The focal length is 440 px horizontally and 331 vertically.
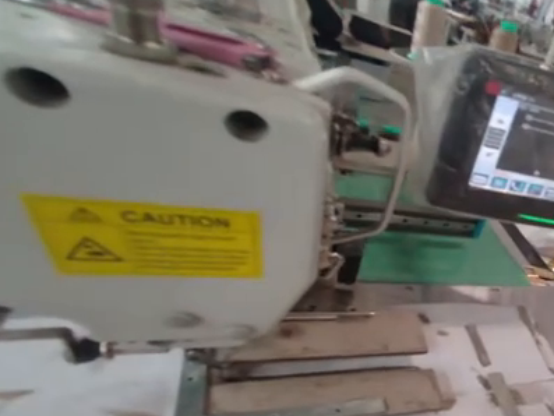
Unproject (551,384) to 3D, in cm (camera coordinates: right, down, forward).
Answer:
(21.0, 19.6, 31.7)

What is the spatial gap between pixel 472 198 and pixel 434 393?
0.663ft

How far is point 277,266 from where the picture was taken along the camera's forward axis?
0.216m

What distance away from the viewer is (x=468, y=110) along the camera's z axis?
30.6 centimetres

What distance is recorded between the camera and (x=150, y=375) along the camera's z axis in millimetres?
356

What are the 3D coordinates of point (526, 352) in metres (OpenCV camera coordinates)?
(0.202, 0.168, 0.358)

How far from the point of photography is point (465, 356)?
0.360 meters

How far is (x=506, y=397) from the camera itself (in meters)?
0.309

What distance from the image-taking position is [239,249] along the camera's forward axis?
0.210 meters

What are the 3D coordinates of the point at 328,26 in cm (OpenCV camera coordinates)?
(21.6, -89.0, 210.0)

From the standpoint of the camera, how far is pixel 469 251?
1.910 ft

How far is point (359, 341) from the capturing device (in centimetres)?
35.3

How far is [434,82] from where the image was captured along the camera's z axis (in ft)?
1.067
